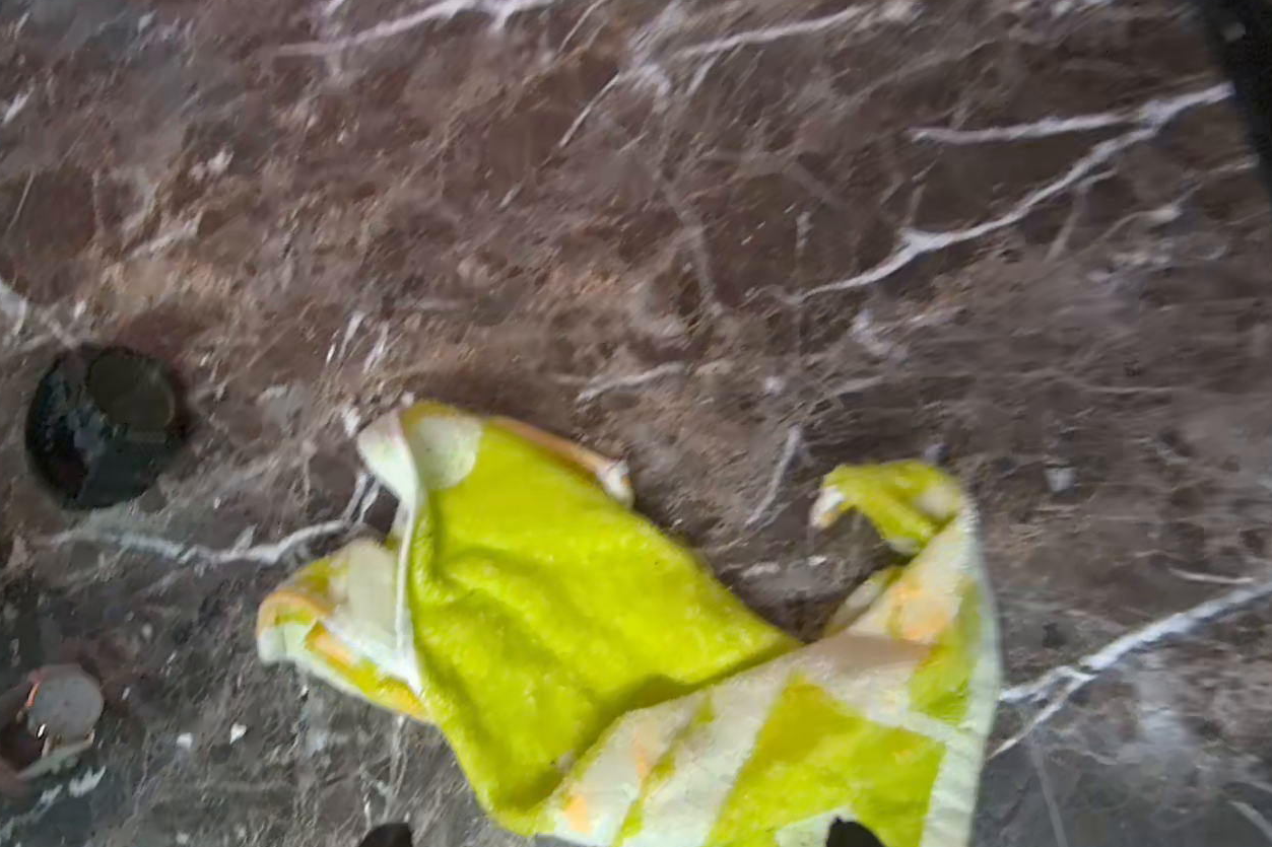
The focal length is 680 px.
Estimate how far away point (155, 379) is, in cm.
33.5
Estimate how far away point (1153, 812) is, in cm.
23.8
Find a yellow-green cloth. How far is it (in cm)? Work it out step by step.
Location: (643, 724)
Opposite edges: (258, 621), (993, 709)
Apparent size = sqrt((993 - 258)^2 + (709 - 621)^2) = 740 px
True size: about 29.3 cm
Depth = focal length * true size / apparent size = 680 * 29.3 / 740 = 26.9 cm
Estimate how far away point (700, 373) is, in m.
0.30
